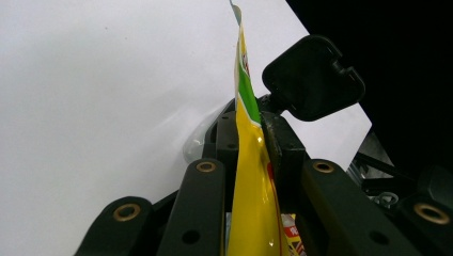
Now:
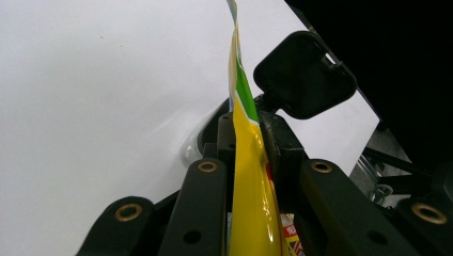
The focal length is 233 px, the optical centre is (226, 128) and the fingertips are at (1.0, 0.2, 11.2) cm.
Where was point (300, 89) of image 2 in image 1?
[308, 91]
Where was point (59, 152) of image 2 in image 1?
[60, 144]
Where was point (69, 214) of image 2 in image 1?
[70, 210]
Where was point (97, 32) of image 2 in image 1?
[101, 23]
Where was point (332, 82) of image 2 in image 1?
[341, 86]
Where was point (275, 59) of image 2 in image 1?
[286, 60]
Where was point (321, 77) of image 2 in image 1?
[330, 80]
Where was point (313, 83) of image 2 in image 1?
[322, 86]
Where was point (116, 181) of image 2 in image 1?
[119, 177]
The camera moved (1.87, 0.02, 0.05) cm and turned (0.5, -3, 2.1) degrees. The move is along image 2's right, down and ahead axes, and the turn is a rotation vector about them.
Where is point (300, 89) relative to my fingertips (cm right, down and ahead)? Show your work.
Match in image 1: (308, 91)
Lens distortion: small
Without the rotation = (308, 91) rotated by (-0.5, 3, -2.1) degrees = (320, 89)
Disparity in x = 320 - 300 = 20 px
Pixels from centre = 320 - 226 = 94 px
Depth = (focal length * move right - pixels from centre * move ahead) / disparity = (233 * 1.87 - 94 * 0.05) / 20 = (435.71 - 4.7) / 20 = 431.01 / 20 = 21.6 cm
Right of the camera = (x - centre x) * depth / focal length = (300 - 226) * 21.6 / 233 = 6.9 cm
Down from the camera = (y - centre y) * depth / focal length = (89 - 128) * 21.6 / 233 = -3.6 cm
Offset = (right, down, depth) - fingertips = (6.9, -3.6, 21.6) - (1.0, 0.2, 11.2) = (5.9, -3.8, 10.4) cm
Is that point where the fingertips would close? no
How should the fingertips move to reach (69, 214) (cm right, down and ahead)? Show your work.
Match in image 1: (70, 210)
Lens distortion: small
Without the rotation = (70, 210) rotated by (-0.5, 3, -2.1) degrees = (90, 215)
Disparity in x = 90 - 69 = 21 px
Pixels from centre = 90 - 226 = -136 px
Depth = (focal length * move right - pixels from centre * move ahead) / disparity = (233 * 1.87 - (-136) * 0.05) / 21 = (435.71 - (-6.8)) / 21 = 442.51 / 21 = 21.1 cm
Right of the camera: about -14.4 cm
Down from the camera: about 8.0 cm
Offset = (right, down, depth) - fingertips = (-14.4, 8.0, 21.1) - (1.0, 0.2, 11.2) = (-15.4, 7.8, 9.9) cm
Is that point where the fingertips would close? no
